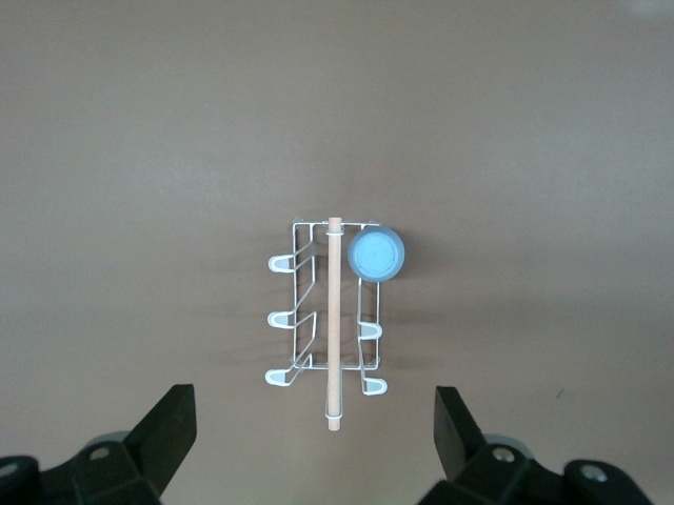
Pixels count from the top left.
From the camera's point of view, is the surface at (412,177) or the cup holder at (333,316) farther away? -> surface at (412,177)
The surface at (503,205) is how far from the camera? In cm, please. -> 61.0
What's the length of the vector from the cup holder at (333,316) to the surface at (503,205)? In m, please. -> 0.326
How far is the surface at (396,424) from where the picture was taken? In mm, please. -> 657
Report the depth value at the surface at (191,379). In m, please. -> 0.654
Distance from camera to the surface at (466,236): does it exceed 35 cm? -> yes
